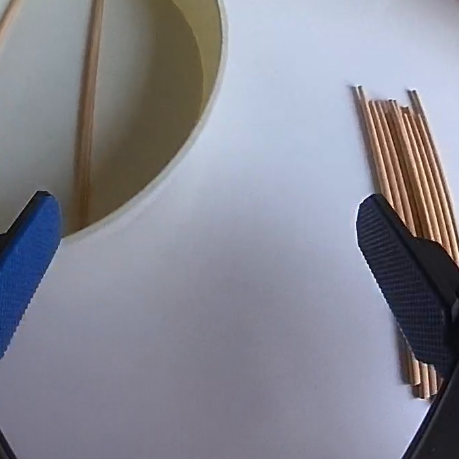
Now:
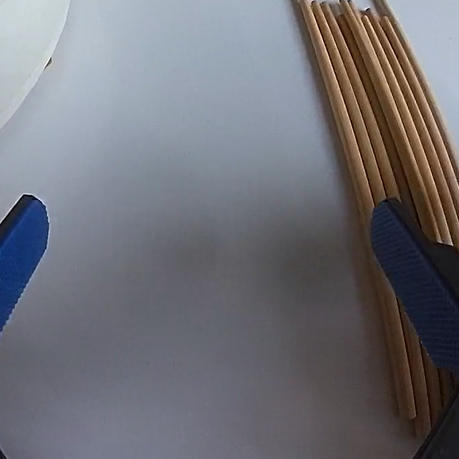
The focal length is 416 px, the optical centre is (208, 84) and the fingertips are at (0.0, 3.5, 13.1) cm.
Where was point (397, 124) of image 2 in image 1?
[421, 200]
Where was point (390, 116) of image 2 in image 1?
[417, 194]
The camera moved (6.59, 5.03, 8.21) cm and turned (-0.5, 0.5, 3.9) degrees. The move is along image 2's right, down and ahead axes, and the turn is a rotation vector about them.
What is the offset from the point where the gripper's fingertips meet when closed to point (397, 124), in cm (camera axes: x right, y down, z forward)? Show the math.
Match in image 1: (421, 200)
Lens distortion: too large to triangulate
Depth by eye ≈ 18.5 cm
Right of the camera ≈ 9.1 cm
Down from the camera ≈ 1.9 cm
From the fingertips = (right, down, depth) − fingertips = (9.1, 1.9, 18.5) − (0.0, 3.5, 13.1) = (9.1, -1.6, 5.4) cm
Between the fingers? no
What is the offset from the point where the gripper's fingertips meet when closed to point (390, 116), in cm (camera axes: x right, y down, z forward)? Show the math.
Match in image 1: (417, 194)
Lens distortion: too large to triangulate
Depth by eye ≈ 18.9 cm
Right of the camera ≈ 8.8 cm
Down from the camera ≈ 1.6 cm
From the fingertips = (right, down, depth) − fingertips = (8.8, 1.6, 18.9) − (0.0, 3.5, 13.1) = (8.8, -1.9, 5.8) cm
Between the fingers? no
